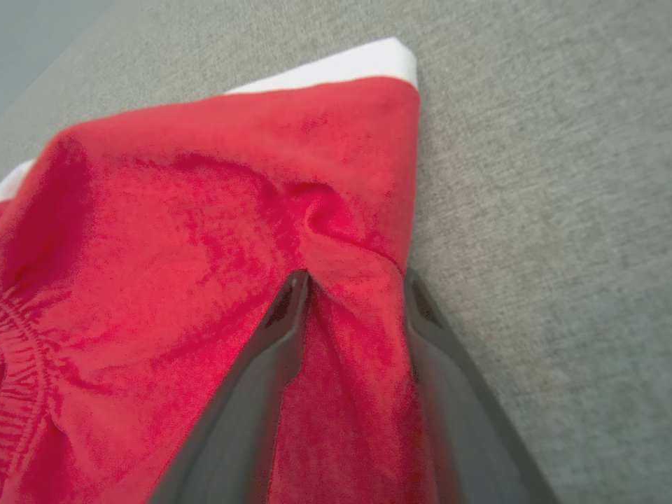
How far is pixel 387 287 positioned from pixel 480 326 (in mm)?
25

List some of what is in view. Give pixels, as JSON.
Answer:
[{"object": "garment", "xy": [186, 232]}]

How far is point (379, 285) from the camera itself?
9.4 centimetres

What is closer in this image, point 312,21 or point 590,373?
point 590,373

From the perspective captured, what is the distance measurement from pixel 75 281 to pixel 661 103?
212 mm

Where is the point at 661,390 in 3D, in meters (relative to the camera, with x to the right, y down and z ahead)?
(0.070, 0.030, 0.070)

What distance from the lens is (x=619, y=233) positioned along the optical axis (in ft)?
0.254

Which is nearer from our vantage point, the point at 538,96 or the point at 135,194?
the point at 538,96

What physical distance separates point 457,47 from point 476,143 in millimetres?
33

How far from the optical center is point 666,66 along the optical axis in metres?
0.079

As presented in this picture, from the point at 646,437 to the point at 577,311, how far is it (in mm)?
29

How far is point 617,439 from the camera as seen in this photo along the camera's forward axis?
0.072 meters

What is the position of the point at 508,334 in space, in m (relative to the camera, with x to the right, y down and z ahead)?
(0.042, 0.020, 0.083)

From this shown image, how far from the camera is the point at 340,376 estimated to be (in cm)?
10.2

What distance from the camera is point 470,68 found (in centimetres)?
9.8

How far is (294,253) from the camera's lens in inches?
4.56

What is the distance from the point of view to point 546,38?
0.092 m

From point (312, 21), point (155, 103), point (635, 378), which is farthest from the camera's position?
point (155, 103)
